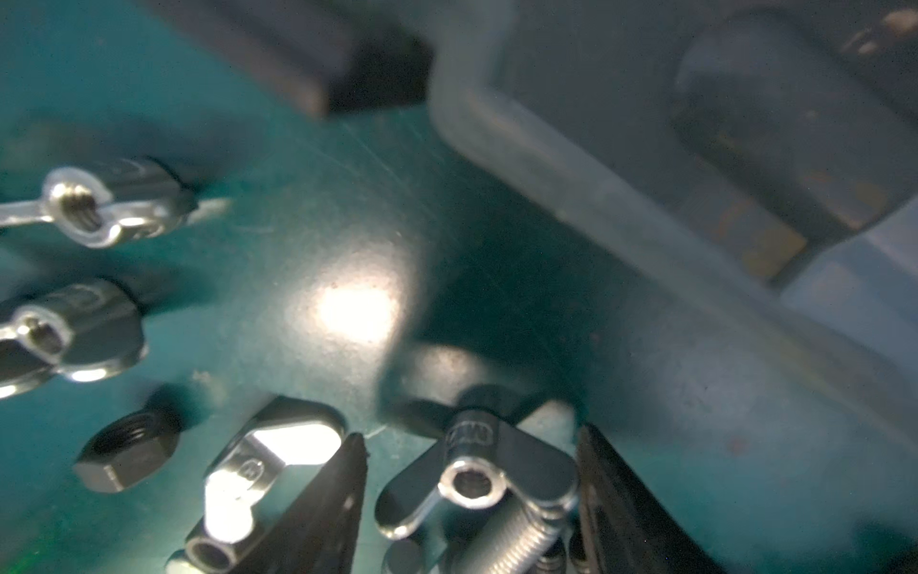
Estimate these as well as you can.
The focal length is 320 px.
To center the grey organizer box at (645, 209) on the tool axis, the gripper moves 1.7 inches right and 2.7 inches up.
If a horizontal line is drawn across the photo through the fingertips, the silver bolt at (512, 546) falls below it.
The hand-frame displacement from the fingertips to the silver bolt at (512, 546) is 0.6 inches right, 0.7 inches down and 0.5 inches back.
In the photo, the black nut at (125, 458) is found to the left of the gripper.
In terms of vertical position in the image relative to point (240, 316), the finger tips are further down.
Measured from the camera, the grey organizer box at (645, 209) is 2.9 inches away.
